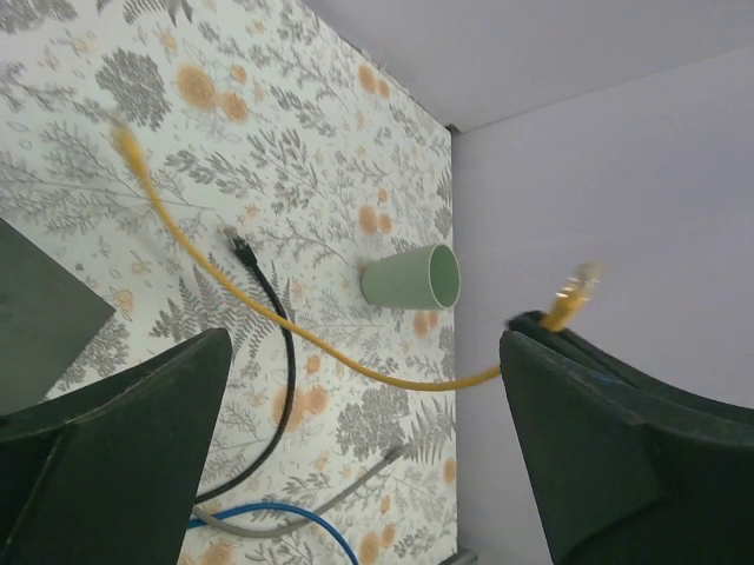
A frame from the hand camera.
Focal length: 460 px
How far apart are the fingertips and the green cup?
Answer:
375 mm
